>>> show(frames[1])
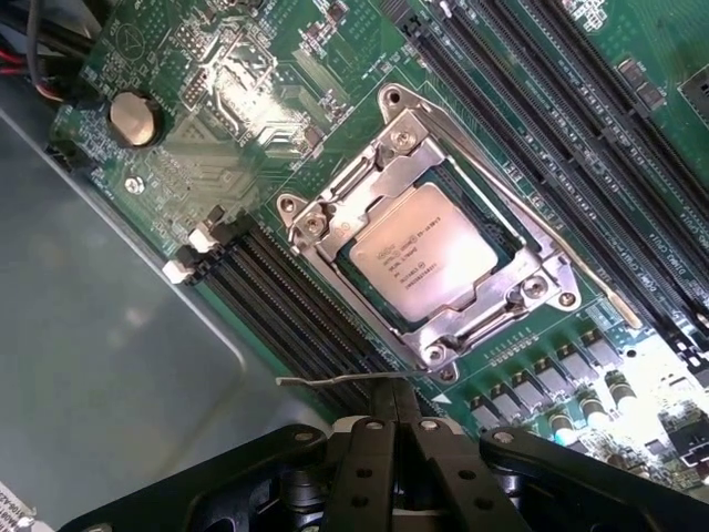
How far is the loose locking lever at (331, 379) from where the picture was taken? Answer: approximately 19.2 centimetres
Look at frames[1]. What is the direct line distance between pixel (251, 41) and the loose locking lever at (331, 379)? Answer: approximately 13.7 centimetres
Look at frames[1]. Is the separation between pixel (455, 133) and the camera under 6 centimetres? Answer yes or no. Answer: no
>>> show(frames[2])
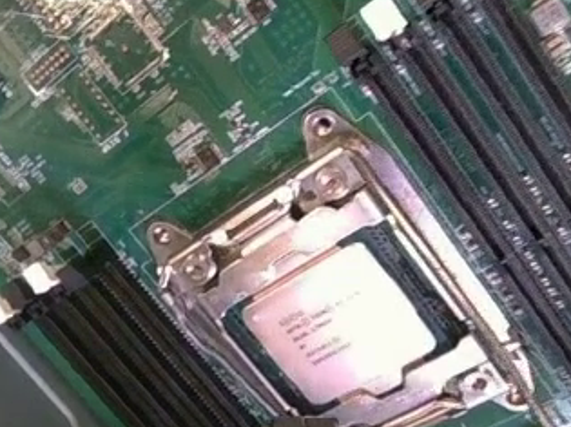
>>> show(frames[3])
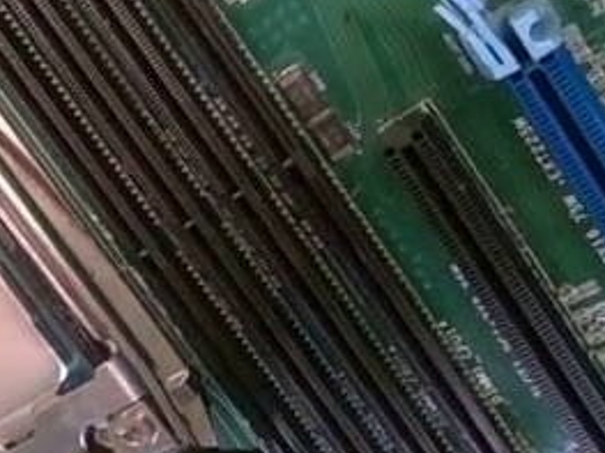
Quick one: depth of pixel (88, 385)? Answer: approximately 16.4 centimetres
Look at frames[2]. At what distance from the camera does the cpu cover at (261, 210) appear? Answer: approximately 18.6 centimetres
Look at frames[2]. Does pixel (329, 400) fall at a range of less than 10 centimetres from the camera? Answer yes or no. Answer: no
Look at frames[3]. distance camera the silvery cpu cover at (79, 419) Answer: approximately 16.7 centimetres
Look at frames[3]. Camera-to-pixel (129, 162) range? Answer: approximately 15.0 centimetres
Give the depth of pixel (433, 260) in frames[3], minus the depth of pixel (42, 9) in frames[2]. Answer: -2.7 centimetres
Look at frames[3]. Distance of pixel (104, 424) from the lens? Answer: approximately 16.7 centimetres
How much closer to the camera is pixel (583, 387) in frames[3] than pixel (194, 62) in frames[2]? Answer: 3.1 centimetres
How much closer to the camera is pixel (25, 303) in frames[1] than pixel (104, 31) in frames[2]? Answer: 4.1 centimetres
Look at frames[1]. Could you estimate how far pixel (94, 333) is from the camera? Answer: approximately 15.2 centimetres
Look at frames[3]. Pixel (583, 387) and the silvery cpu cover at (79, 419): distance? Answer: approximately 8.8 centimetres
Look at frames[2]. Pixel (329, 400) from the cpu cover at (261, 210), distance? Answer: approximately 6.0 centimetres
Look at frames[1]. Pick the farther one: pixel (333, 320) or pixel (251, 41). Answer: pixel (333, 320)
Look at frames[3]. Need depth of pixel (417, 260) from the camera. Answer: approximately 15.5 centimetres
